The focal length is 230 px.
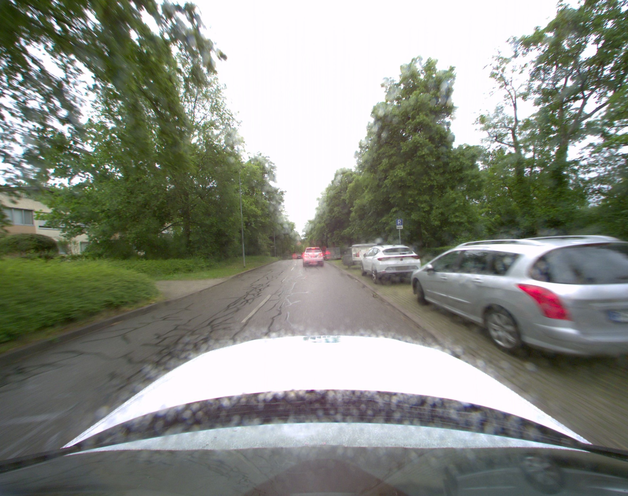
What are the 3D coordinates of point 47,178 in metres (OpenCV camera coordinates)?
(-8.01, -2.00, 6.96)

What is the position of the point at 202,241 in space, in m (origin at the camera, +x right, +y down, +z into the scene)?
(-8.35, -0.39, 16.90)

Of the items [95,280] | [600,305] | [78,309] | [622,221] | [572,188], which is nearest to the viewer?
[600,305]

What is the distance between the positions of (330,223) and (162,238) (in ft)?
95.2

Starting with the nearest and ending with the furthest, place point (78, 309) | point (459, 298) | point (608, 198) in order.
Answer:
1. point (459, 298)
2. point (78, 309)
3. point (608, 198)

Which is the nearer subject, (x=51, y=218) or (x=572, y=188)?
(x=51, y=218)

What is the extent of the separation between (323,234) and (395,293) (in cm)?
4268

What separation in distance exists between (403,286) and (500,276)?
5.07 m

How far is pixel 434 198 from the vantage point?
1639 centimetres

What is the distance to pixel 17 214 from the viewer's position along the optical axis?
23341mm

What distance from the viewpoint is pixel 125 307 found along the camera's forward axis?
22.1ft

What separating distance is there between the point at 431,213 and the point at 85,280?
56.8 ft

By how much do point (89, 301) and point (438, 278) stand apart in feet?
26.7

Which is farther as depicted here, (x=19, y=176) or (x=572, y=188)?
(x=572, y=188)

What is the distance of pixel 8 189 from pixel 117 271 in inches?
130

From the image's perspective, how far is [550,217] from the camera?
17.1 metres

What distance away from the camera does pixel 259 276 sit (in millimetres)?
14582

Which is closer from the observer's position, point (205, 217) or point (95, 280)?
point (95, 280)

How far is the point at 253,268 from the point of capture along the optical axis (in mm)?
20563

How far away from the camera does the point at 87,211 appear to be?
47.5 feet

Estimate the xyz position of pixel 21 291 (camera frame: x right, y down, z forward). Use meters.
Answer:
(-6.41, 0.97, 5.06)

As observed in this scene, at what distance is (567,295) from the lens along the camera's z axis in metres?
2.63

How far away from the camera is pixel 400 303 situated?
613cm
